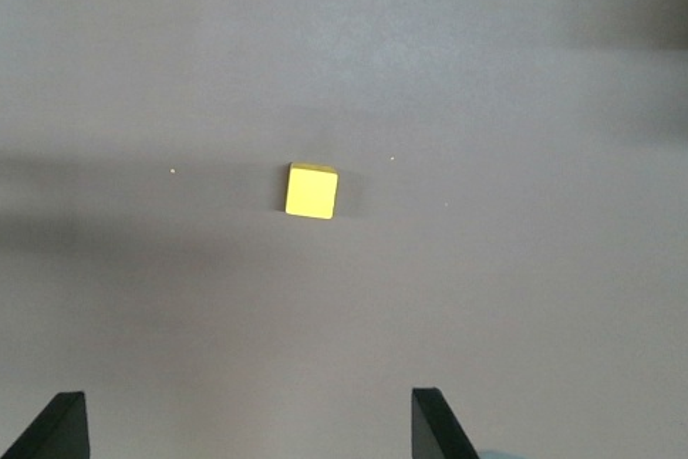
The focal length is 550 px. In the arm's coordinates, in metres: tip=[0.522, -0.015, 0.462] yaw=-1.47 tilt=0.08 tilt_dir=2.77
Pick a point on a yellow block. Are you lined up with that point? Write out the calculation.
Yellow block: at (313, 184)
Spot straight below the gripper: (287, 176)
Error right in the image ≈ 0.028 m
Error up in the image ≈ -0.001 m
Image right, in the arm's axes = (cos(yaw), sin(yaw)) = (cos(-1.47), sin(-1.47)) = (0.101, -0.995)
Image up, in the arm's axes = (-sin(yaw), cos(yaw)) = (0.995, 0.101)
Move = error right × image right + error up × image up = 0.028 × (0.101, -0.995) + (-0.001) × (0.995, 0.101) = (0.002, -0.028) m
Goal = tip + move = (0.522, -0.015) + (0.002, -0.028) = (0.524, -0.043) m
Length of the move = √(0.002² + (-0.028)²) = 0.028 m
Lined up (within 0.02 m)? 0.028 ≥ 0.02, so no
